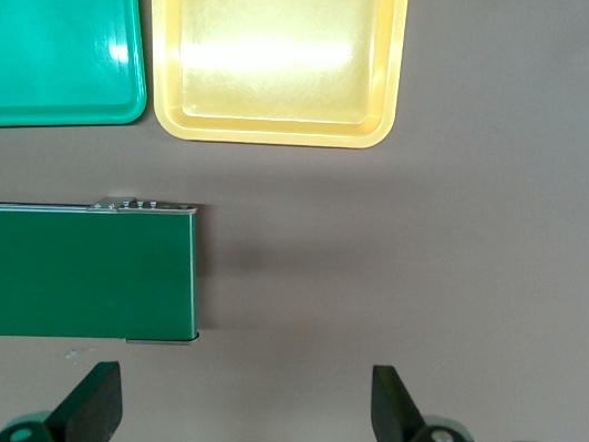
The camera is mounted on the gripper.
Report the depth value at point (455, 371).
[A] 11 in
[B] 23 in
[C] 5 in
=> [B] 23 in
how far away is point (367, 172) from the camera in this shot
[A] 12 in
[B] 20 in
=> [B] 20 in
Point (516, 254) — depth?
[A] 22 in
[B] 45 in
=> [A] 22 in
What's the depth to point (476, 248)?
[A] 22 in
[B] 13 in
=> [A] 22 in
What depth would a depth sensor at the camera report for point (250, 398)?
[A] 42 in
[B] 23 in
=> [B] 23 in
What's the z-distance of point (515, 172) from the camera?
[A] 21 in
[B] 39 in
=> [A] 21 in
